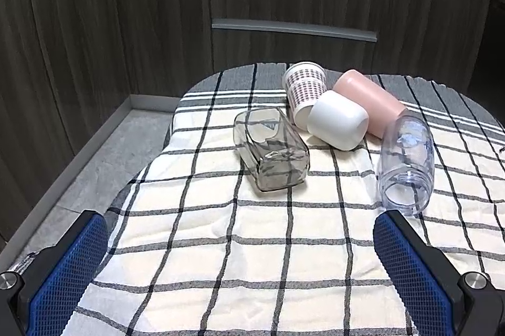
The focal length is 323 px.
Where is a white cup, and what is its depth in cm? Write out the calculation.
Pixel: (337, 119)
Opposite edges: (312, 106), (365, 136)
Apparent span = √((365 − 312)² + (136 − 106)²) = 61 px
True span ≈ 8.1 cm
Distance from the camera = focal length × true span ÷ apparent span = 323 × 8.1 ÷ 61 = 42.9 cm
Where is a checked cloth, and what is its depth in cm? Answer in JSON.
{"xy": [244, 290], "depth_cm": 25.8}
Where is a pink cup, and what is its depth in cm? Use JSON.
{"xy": [370, 103], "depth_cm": 43.0}
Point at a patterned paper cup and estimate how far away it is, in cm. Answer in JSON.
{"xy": [305, 91], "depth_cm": 45.6}
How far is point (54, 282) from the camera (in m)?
0.067
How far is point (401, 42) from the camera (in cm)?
102.0
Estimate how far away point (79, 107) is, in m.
1.018
